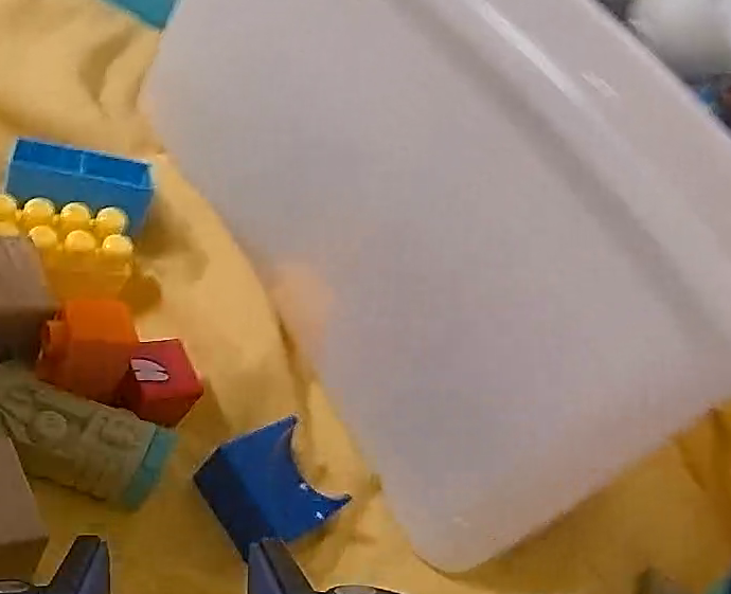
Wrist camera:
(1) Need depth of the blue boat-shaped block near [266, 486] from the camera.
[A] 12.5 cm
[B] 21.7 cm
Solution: B
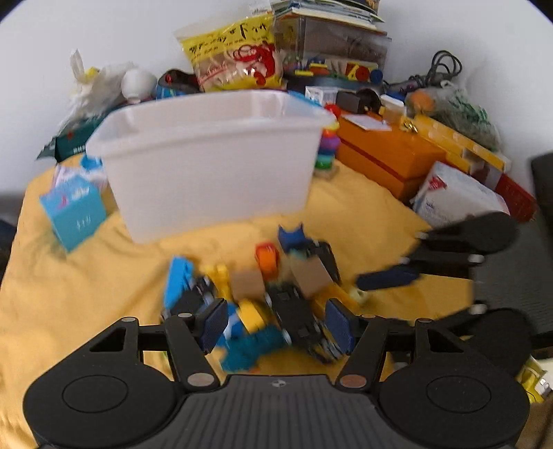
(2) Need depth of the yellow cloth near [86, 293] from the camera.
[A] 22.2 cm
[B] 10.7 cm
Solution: A
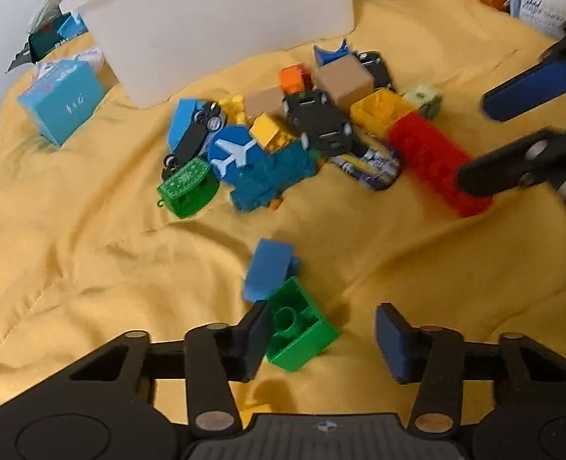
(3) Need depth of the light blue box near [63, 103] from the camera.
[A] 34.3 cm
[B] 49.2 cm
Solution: A
